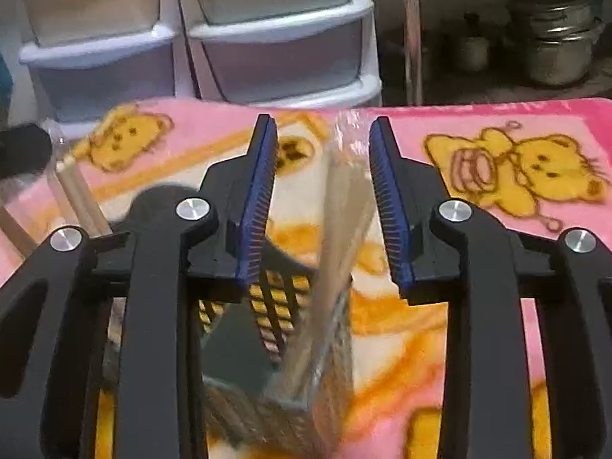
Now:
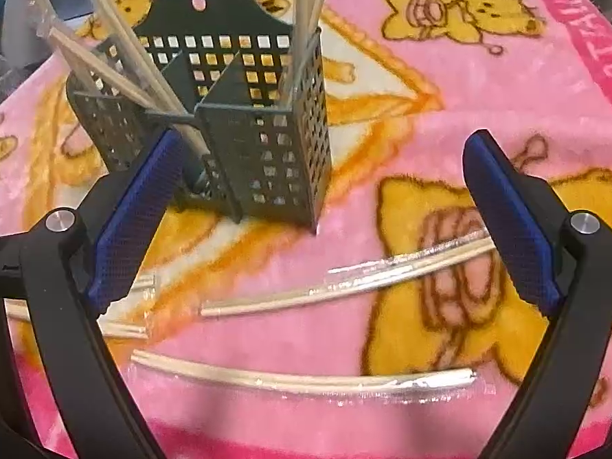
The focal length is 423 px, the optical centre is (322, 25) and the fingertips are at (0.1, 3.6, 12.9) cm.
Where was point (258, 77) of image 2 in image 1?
[268, 312]
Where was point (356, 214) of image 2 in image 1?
[378, 451]
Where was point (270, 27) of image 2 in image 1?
[285, 268]
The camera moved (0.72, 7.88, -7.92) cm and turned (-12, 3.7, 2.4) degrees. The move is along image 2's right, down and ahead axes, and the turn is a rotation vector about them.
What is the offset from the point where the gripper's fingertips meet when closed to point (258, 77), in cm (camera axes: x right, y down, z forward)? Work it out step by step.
Same point in image 1: (268, 312)
Lens distortion: too large to triangulate
Depth ≈ 30.2 cm
Right of the camera = (x − centre x) × depth / focal length = (258 − 322) × 30.2 / 423 = -4.6 cm
Down from the camera = (y − centre y) × depth / focal length = (77 − 25) × 30.2 / 423 = 3.7 cm
From the fingertips = (right, down, depth) − fingertips = (-4.6, 3.7, 30.2) − (0.1, 3.6, 12.9) = (-4.7, 0.1, 17.3) cm
Between the fingers? no
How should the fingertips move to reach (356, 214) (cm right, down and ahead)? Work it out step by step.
Same point in image 1: (378, 451)
Lens distortion: too large to triangulate
Depth ≈ 27.6 cm
Right of the camera ≈ 2.4 cm
Down from the camera ≈ 13.2 cm
From the fingertips = (right, down, depth) − fingertips = (2.4, 13.2, 27.6) − (0.1, 3.6, 12.9) = (2.3, 9.6, 14.7) cm
Between the fingers? no
